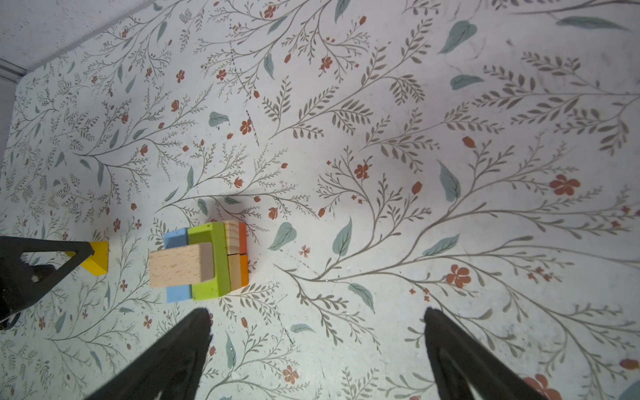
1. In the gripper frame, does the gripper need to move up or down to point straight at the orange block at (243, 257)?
down
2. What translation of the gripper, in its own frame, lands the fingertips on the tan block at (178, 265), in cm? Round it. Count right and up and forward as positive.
-11, -5, 8
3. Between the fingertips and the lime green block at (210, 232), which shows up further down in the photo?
the fingertips
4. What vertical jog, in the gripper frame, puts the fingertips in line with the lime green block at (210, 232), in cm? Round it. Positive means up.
-3
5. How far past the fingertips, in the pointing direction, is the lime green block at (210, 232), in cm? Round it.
10
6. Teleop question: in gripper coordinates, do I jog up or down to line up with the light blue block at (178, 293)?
down
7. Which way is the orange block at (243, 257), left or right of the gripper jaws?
left
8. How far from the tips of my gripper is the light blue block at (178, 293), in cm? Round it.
17
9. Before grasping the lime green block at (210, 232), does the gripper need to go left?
yes
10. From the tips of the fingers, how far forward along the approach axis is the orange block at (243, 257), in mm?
114
